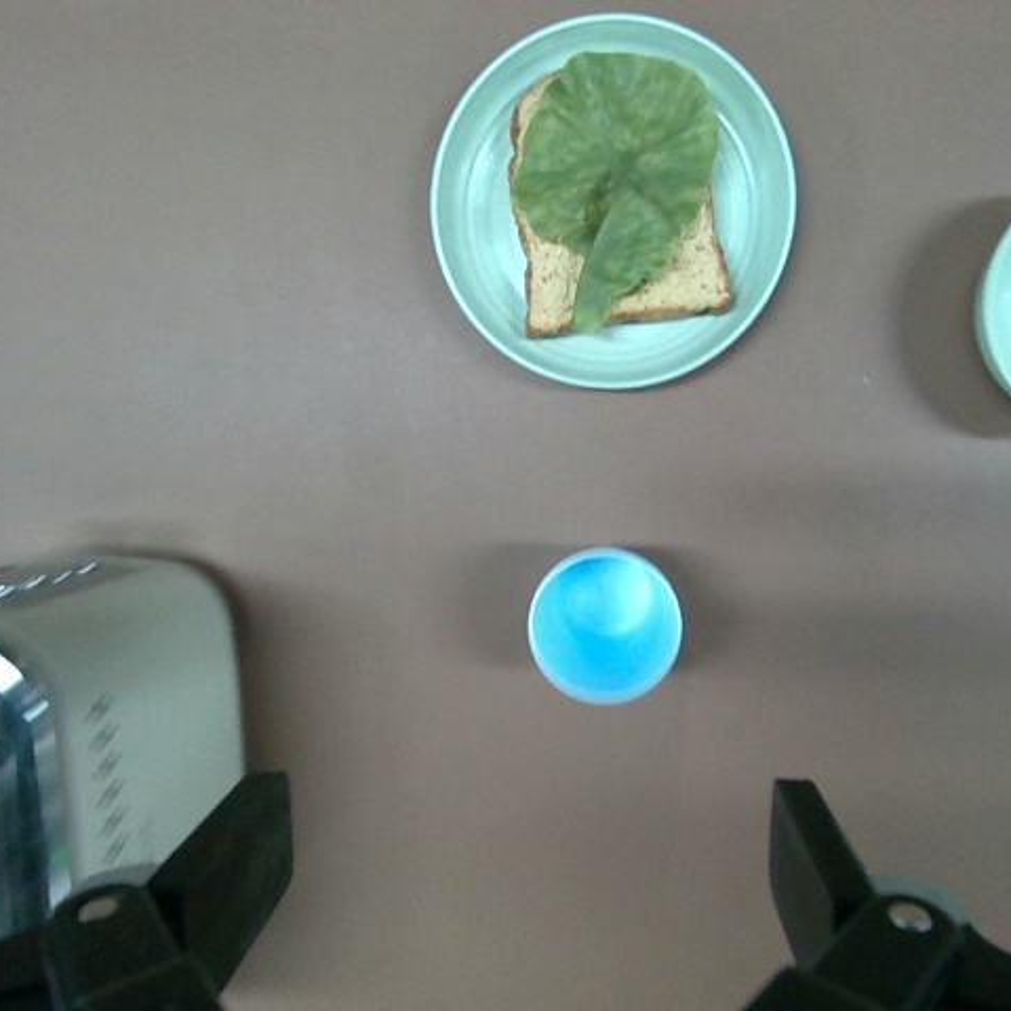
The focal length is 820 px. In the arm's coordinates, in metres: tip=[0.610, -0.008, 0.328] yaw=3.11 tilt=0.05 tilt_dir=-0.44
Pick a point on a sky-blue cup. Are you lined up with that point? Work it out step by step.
Sky-blue cup: at (607, 626)
Spot straight below the gripper: (590, 582)
Error right in the picture ≈ 0.010 m
Error up in the picture ≈ -0.027 m
Picture right, in the arm's axes = (cos(yaw), sin(yaw)) = (cos(3.11), sin(3.11)) = (-1.000, 0.032)
Picture up, in the arm's axes = (-sin(yaw), cos(yaw)) = (-0.032, -1.000)
Move = error right × picture right + error up × picture up = 0.010 × (-1.000, 0.032) + (-0.027) × (-0.032, -1.000) = (-0.009, 0.027) m
Goal = tip + move = (0.610, -0.008) + (-0.009, 0.027) = (0.601, 0.019) m
Distance to move = √((-0.009)² + 0.027²) = 0.028 m
Lined up (within 0.02 m)? 0.028 ≥ 0.02, so no
